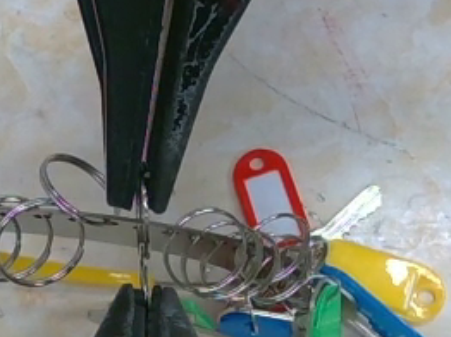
(1) If the picture were rotated 90 degrees to the right, would the yellow-tagged key located at x=407, y=286 sit below or above the red tag located at x=265, y=188? Return JSON.
Solution: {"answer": "below"}
(2) To drag a cursor across this photo from the yellow-tagged key located at x=407, y=286 to the red tag located at x=265, y=188, which way would you move the mouse, left or right? Return JSON.
Solution: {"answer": "left"}
